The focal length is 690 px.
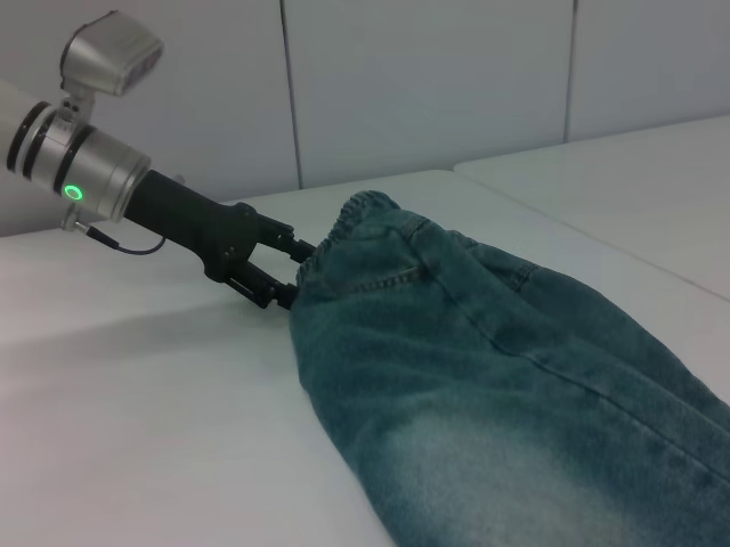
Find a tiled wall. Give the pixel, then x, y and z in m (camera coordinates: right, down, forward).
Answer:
[422, 81], at (0.064, -0.246, 0.878)

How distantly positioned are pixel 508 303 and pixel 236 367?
0.629 feet

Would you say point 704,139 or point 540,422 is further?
point 704,139

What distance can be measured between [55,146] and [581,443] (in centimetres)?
37.1

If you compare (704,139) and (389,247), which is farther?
(704,139)

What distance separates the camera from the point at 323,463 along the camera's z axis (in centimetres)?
38.0

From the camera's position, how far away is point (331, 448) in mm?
392

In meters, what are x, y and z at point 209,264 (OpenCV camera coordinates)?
(-0.126, -0.008, 0.534)

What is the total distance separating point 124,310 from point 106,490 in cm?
22.8

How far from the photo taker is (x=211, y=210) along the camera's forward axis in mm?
524

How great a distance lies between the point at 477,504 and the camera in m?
0.326

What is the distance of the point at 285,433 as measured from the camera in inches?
15.98

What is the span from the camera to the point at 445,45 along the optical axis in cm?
87.0

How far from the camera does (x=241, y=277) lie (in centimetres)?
54.3

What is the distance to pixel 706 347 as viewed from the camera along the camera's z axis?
0.471 metres

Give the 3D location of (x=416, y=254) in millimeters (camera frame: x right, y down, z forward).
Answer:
(33, -15, 510)

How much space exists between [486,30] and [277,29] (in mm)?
272

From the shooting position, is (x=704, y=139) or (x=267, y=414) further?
(x=704, y=139)
